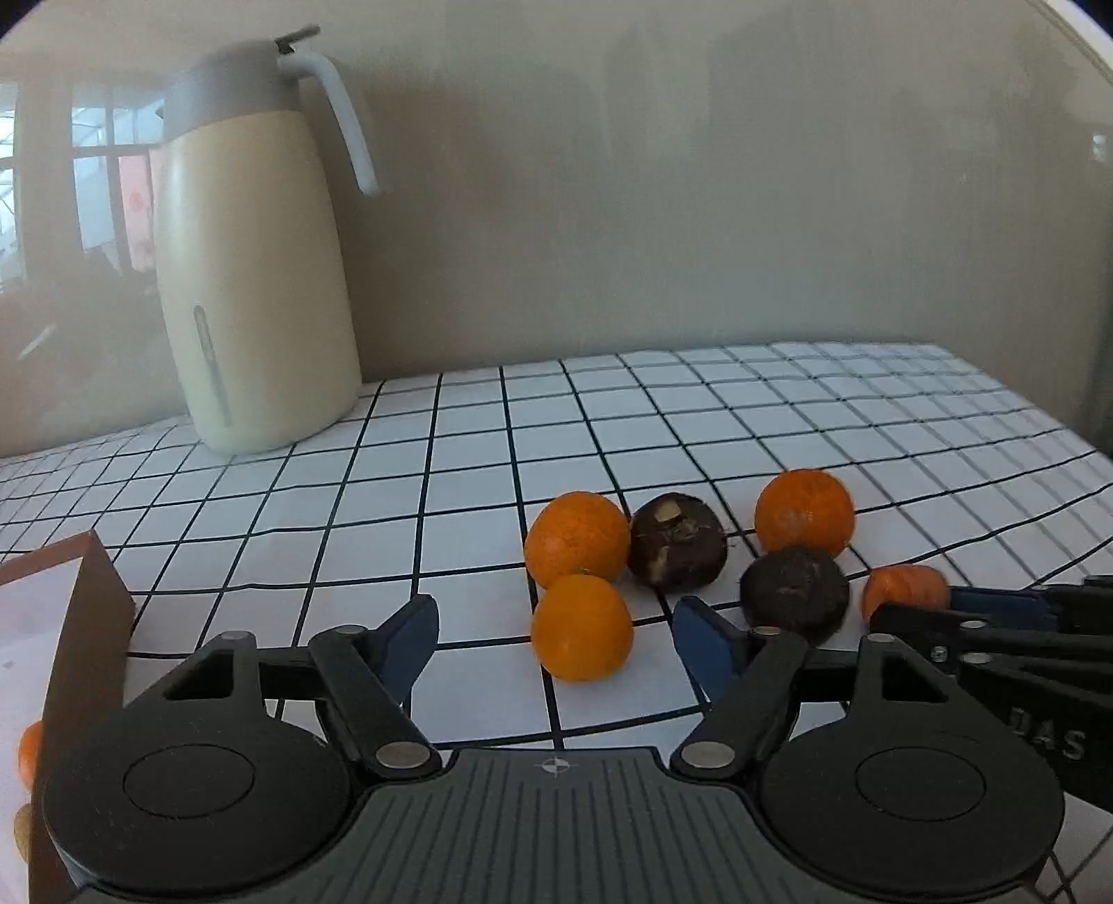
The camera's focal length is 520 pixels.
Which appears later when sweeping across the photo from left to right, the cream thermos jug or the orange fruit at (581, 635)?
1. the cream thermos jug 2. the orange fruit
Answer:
2. the orange fruit
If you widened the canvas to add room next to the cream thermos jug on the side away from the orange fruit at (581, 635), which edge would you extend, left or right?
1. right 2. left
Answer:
2. left
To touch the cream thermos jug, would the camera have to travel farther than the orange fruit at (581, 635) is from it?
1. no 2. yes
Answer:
2. yes
